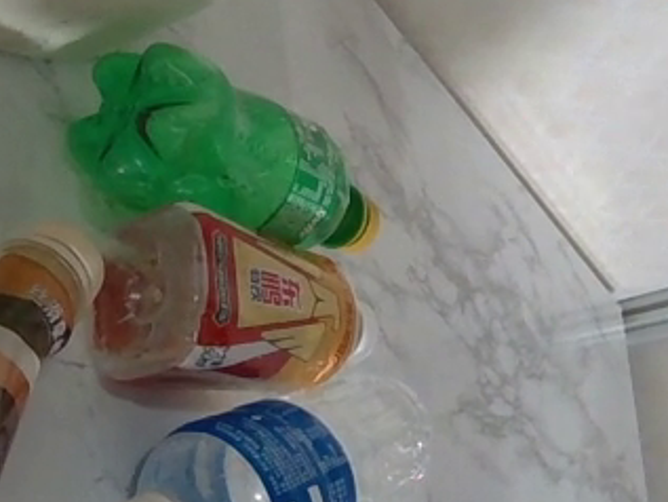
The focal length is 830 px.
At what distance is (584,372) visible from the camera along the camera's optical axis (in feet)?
2.435

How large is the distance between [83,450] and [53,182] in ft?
0.313

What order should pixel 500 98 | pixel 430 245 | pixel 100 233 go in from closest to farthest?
pixel 100 233
pixel 430 245
pixel 500 98

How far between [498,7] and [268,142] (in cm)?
34.6

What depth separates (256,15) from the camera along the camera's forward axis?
44.5 centimetres

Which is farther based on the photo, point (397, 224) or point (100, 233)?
point (397, 224)

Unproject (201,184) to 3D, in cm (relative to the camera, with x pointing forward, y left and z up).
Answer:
(29.3, 4.7, 2.4)

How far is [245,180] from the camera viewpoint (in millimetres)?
306

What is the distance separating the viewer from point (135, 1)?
0.892 feet

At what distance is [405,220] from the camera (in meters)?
0.526

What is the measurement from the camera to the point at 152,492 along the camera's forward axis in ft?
0.822

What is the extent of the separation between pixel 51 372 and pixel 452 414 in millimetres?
292

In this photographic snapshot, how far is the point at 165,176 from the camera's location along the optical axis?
285mm

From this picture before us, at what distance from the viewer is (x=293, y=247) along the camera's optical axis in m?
0.348

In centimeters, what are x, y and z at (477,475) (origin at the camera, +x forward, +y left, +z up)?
(51.2, -8.8, -13.7)

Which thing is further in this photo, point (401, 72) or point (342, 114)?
point (401, 72)

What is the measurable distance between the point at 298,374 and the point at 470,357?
0.861 feet

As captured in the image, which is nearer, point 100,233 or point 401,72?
point 100,233

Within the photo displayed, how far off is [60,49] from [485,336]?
1.230ft

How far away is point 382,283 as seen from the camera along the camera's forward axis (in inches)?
18.90

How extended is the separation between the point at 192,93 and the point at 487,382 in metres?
0.349

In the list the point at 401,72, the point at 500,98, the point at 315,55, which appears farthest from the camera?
the point at 500,98

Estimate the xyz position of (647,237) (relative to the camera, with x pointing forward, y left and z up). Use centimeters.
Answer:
(83.4, -31.3, 1.4)
